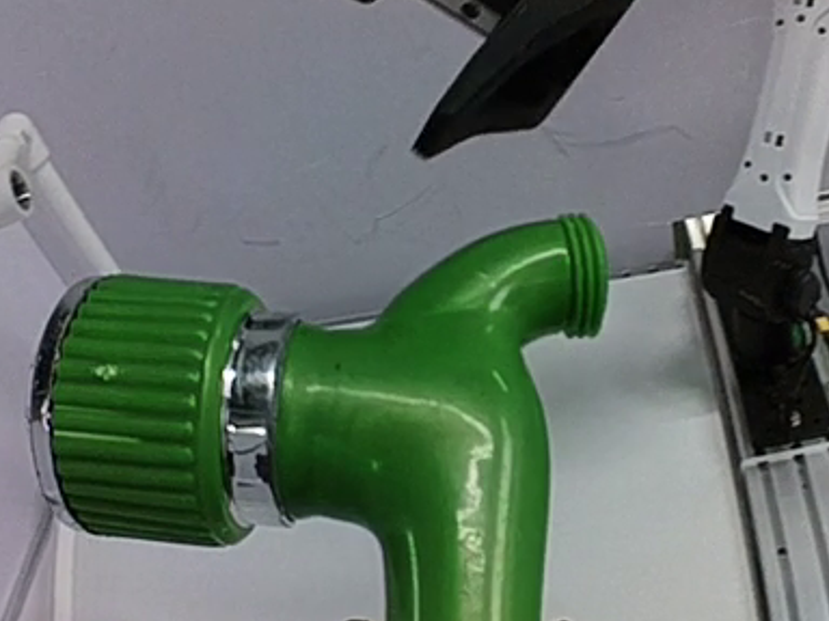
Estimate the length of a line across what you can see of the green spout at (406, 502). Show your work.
True size: about 3.4 cm
Edge pixels: (276, 487), (547, 519)
Size in the image = sqrt((547 - 276)^2 + (519 - 487)^2) = 273 px
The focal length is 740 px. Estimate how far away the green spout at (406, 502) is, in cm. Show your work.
Distance = focal length * true size / size in the image = 740 * 3.4 / 273 = 9.2 cm
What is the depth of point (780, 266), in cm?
51.6
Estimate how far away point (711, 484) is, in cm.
55.1
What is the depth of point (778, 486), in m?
0.52
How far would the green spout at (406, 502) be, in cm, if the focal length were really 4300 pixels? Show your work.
Distance = focal length * true size / size in the image = 4300 * 3.4 / 273 = 53.6 cm
